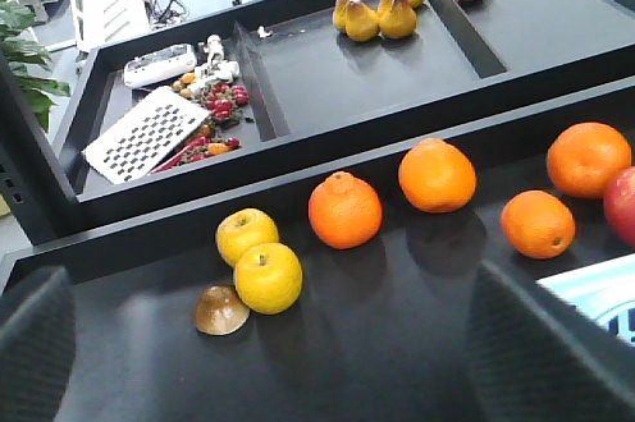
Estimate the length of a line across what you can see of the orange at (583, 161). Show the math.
Real span ≈ 9.2 cm
Opposite edges: (558, 189), (614, 129)
Apparent span = √((614 - 558)² + (189 - 129)²) = 82 px
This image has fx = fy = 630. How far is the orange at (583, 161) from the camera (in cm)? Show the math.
Distance = focal length × real span / apparent span = 630 × 9.2 / 82 = 70.7 cm
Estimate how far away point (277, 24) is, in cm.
154.8
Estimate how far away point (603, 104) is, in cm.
84.6
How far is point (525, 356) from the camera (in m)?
0.10
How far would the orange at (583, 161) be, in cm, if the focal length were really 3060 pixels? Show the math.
Distance = focal length × real span / apparent span = 3060 × 9.2 / 82 = 343.3 cm
